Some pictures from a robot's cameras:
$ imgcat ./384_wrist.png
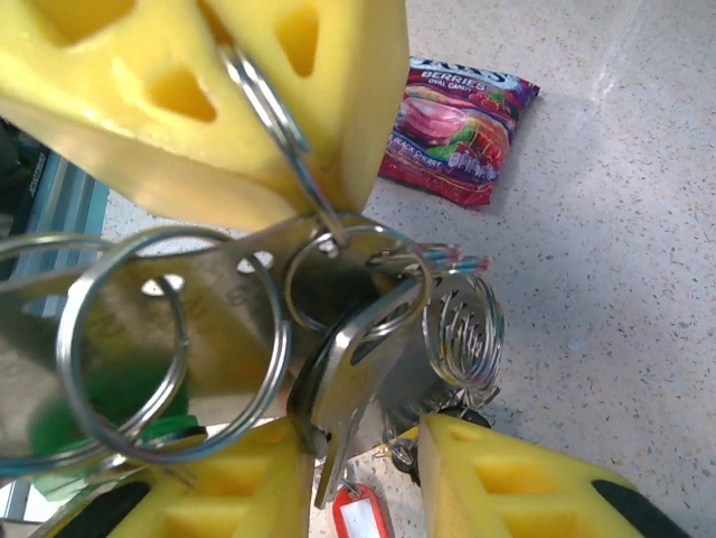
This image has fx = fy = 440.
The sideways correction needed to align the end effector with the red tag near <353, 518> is 5 mm left.
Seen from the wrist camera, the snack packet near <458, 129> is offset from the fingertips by 71 mm right.
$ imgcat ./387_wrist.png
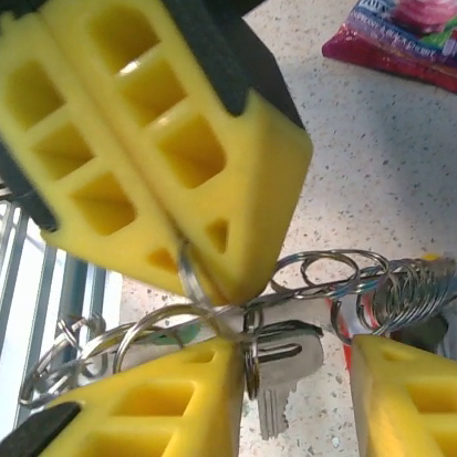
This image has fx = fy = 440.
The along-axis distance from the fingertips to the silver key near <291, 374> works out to 7 mm.
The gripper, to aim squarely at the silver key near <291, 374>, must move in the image down.
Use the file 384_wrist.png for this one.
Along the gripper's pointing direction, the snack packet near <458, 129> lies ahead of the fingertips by 271 mm.
